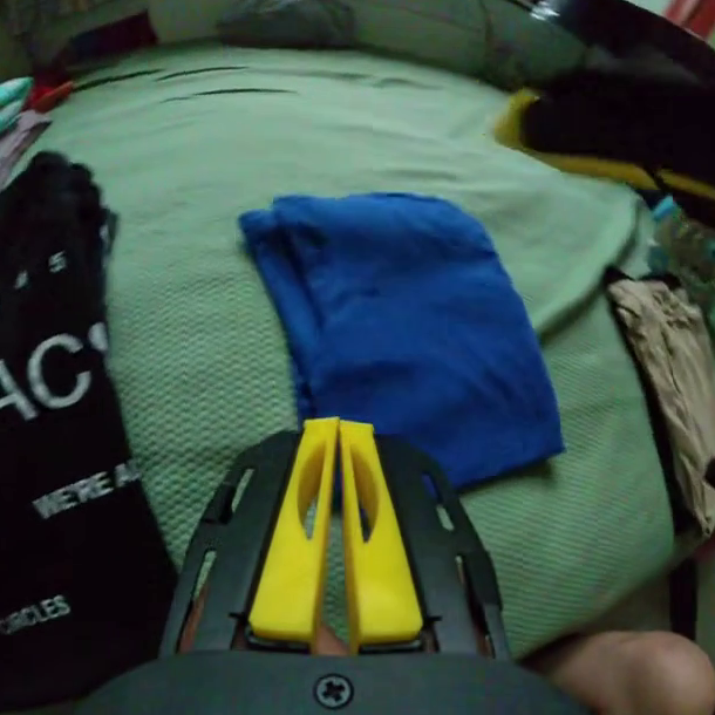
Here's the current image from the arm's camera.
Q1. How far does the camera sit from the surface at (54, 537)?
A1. 13.9 centimetres

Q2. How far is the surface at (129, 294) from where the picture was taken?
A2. 31.1 centimetres

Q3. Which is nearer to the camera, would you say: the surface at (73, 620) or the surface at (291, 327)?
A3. the surface at (73, 620)

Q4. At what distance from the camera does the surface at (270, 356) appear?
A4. 31.7 centimetres

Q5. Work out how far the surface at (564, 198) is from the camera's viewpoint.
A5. 68.7 centimetres

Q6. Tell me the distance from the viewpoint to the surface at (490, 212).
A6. 54.2 centimetres

